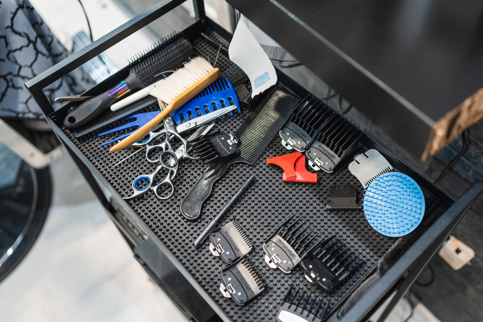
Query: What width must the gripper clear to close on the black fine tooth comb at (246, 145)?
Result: 5.0 centimeters
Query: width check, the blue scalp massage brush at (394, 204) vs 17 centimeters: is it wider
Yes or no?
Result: no
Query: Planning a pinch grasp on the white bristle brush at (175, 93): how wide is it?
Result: 4.4 centimeters
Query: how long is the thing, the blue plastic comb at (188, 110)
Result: 21.6 centimeters
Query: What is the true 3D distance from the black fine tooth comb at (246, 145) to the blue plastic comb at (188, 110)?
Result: 10.7 centimeters
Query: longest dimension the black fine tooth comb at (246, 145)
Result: 23.7 centimeters
